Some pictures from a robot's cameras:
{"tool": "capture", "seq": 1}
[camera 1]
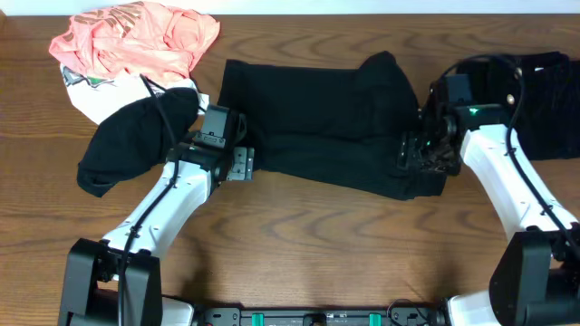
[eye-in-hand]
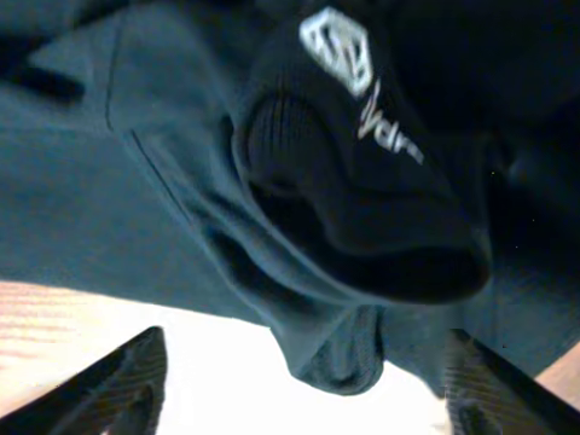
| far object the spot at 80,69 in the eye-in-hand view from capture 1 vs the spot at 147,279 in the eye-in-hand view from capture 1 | spot at 147,279 in the eye-in-hand view from capture 1 |
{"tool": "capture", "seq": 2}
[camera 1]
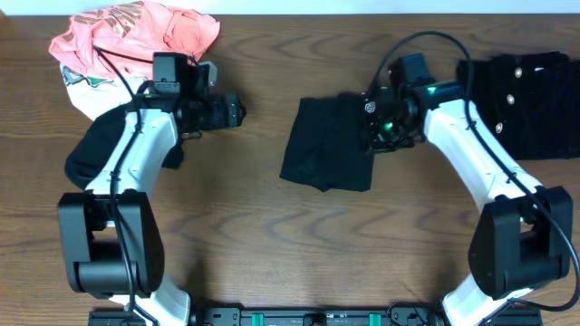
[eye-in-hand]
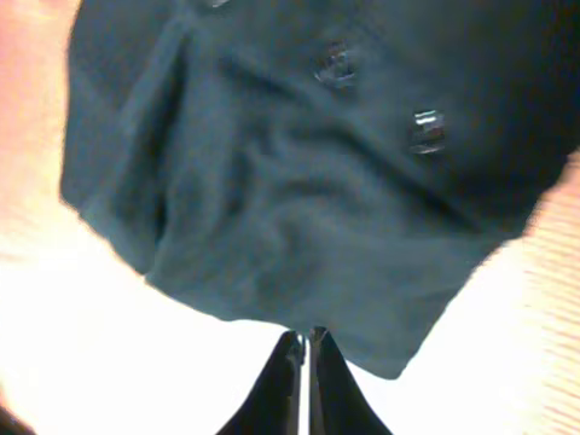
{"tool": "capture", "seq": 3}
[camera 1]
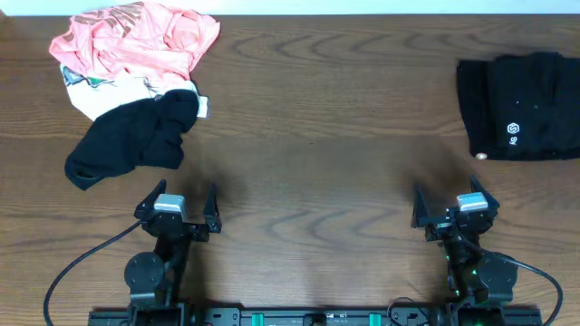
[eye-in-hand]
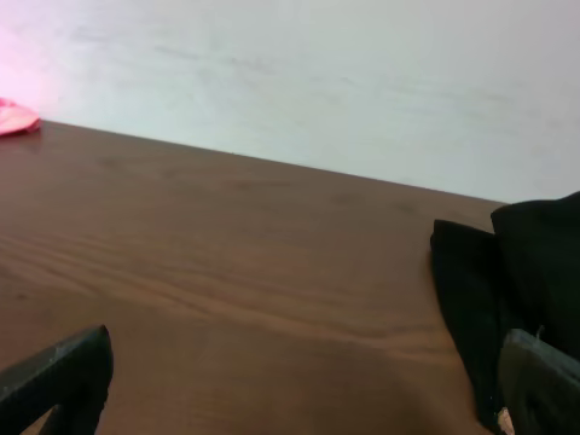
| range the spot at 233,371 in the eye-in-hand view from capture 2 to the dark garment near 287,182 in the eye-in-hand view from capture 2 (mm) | 131 |
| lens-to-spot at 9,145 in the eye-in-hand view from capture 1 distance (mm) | 186 |
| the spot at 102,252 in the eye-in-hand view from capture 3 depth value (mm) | 386 |
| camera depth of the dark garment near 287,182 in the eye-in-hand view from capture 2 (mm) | 188 |
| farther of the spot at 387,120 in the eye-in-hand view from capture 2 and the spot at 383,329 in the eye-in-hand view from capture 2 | spot at 383,329 in the eye-in-hand view from capture 2 |
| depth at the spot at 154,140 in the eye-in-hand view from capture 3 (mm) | 641 |
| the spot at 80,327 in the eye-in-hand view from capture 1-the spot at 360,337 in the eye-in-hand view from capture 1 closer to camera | spot at 360,337 in the eye-in-hand view from capture 1 |
